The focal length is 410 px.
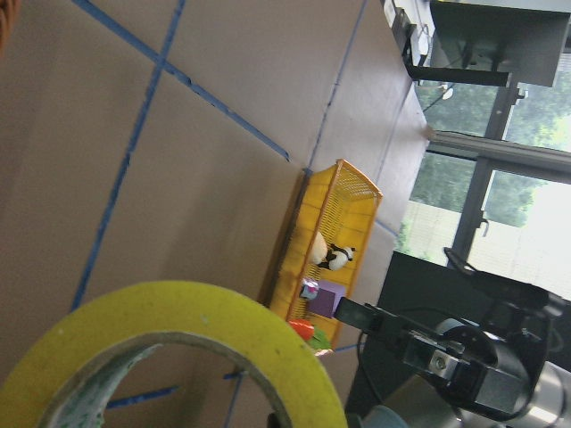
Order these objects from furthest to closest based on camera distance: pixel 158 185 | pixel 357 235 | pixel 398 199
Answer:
1. pixel 398 199
2. pixel 357 235
3. pixel 158 185

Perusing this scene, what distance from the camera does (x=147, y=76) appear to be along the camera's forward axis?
437 mm

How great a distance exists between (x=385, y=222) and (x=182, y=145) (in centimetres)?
94.4

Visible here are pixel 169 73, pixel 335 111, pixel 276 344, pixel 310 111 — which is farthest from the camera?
pixel 335 111

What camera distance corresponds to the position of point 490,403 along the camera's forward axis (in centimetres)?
33.2

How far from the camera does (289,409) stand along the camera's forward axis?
4.31 inches

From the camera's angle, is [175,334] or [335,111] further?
[335,111]

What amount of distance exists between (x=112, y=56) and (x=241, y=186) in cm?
27.3

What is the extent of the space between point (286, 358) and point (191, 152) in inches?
17.45

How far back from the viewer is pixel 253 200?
2.185 ft

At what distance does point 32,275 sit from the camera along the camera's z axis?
388mm

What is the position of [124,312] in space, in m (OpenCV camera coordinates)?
(-0.043, 0.025, 0.110)

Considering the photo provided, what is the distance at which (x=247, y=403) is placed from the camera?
0.819m

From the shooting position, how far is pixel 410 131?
1.303 meters

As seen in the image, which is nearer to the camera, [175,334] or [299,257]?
[175,334]

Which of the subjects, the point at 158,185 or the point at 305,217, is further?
the point at 305,217

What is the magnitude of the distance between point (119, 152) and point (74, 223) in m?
0.085

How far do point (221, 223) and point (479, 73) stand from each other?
39.24 inches

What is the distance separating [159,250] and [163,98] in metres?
0.183

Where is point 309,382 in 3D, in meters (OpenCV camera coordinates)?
(0.006, 0.044, 0.110)

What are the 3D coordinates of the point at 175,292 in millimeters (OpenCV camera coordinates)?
(-30, 21, 112)

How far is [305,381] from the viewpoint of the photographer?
110mm

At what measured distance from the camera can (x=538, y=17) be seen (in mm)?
963
